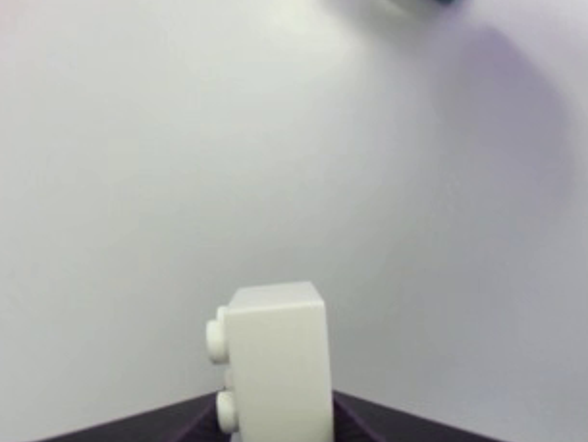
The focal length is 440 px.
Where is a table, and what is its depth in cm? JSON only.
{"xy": [506, 280], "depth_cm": 16.8}
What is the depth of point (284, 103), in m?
0.166
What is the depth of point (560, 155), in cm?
16.8
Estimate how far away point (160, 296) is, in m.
0.167
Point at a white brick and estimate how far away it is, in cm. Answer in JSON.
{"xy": [278, 373], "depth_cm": 9.5}
